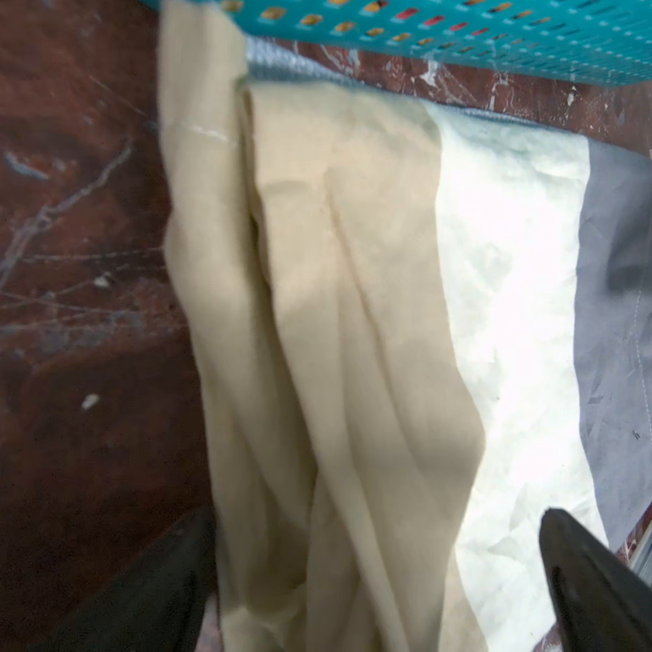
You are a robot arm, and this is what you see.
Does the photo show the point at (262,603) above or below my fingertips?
below
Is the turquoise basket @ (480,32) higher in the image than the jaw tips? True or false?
true
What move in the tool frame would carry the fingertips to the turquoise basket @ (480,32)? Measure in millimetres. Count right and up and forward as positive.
[+33, +111, +79]
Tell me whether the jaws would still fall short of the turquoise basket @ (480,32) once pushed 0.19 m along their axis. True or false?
false
